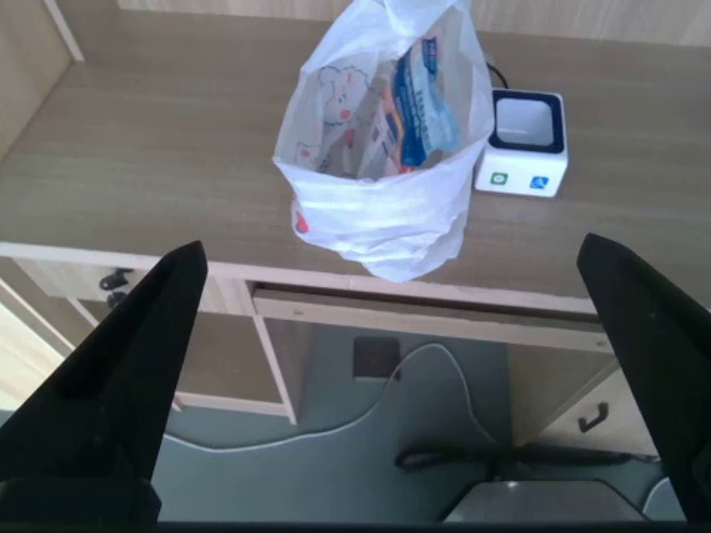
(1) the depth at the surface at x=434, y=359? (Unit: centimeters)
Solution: 118.9 cm.
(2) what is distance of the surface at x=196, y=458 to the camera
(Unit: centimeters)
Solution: 106.4 cm.
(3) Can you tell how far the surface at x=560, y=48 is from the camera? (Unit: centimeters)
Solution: 73.9 cm.
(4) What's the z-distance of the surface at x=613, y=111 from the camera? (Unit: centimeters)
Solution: 66.1 cm.
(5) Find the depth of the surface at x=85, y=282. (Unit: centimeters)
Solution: 58.7 cm.
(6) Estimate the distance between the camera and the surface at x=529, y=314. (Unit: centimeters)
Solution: 60.6 cm.
